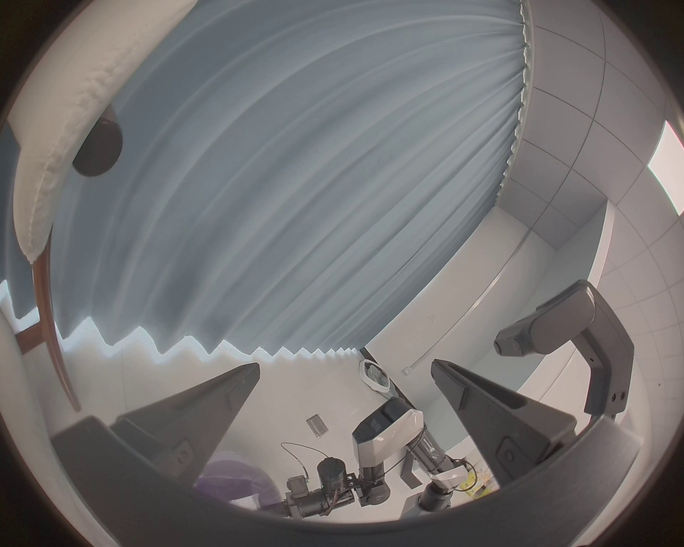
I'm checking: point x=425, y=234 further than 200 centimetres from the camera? no
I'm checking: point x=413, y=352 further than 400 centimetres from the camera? no
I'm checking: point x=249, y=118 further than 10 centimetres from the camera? yes
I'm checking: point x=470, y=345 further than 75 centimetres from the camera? yes
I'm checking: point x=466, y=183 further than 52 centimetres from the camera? yes
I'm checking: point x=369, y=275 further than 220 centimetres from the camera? no
